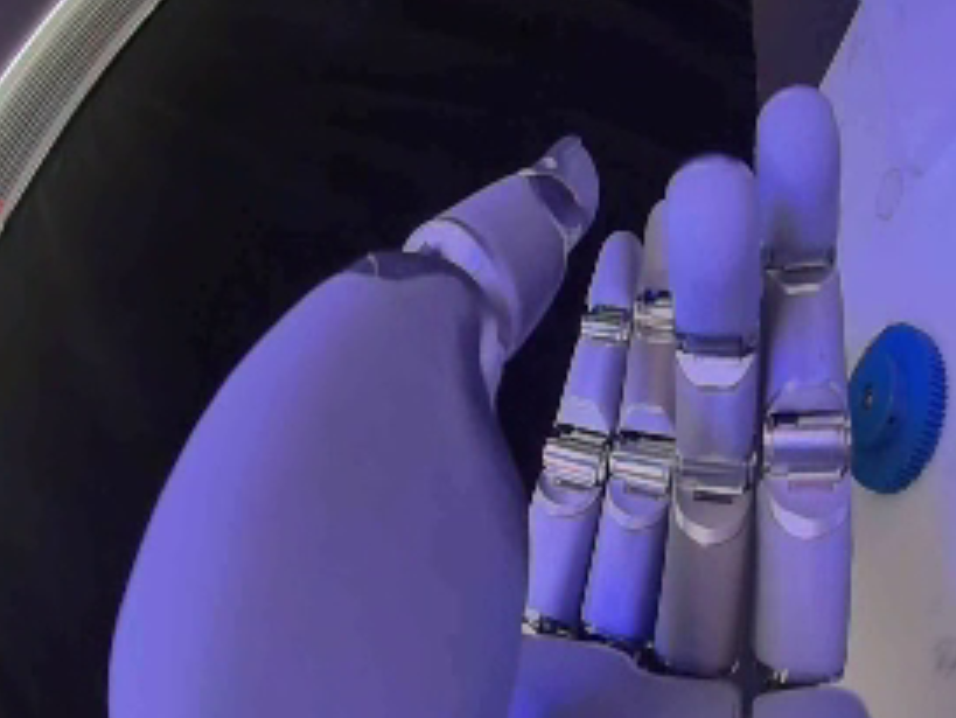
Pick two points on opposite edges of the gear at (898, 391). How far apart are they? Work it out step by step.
Physical size ≈ 5.8 cm
Edge pixels: (898, 323), (898, 492)
Apparent size = 492 - 323 = 169 px
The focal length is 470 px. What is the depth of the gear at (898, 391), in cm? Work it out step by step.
Distance from the camera = focal length · physical size / apparent size = 470 · 5.8 / 169 = 16.1 cm
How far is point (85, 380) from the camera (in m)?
0.720
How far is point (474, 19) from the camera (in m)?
0.919
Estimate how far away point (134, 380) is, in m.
0.716
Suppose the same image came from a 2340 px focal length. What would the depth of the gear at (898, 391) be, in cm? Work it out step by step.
Distance from the camera = focal length · physical size / apparent size = 2340 · 5.8 / 169 = 80.3 cm
